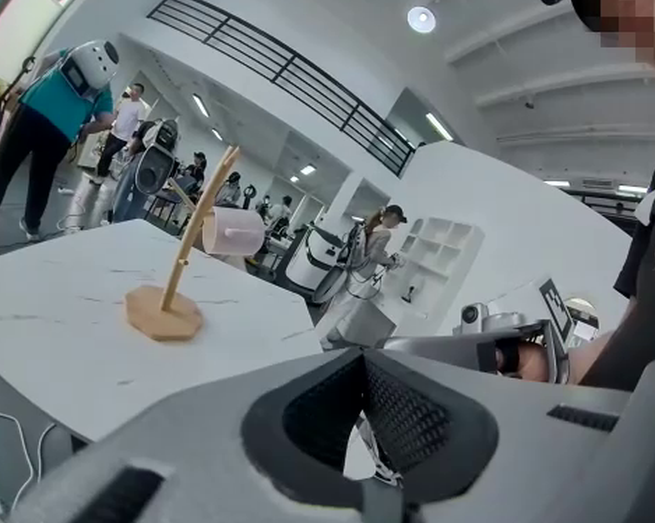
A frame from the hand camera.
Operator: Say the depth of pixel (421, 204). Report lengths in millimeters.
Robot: About 2979 mm.
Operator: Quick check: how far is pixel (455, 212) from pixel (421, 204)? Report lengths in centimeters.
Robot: About 69.6 cm apart.
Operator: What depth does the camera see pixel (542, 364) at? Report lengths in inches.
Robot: Maybe 3.7 in.
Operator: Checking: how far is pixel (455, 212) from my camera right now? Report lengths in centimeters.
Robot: I'd say 237.2 cm.
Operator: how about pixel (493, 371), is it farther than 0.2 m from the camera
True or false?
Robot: false
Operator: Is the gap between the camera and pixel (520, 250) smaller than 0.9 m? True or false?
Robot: false
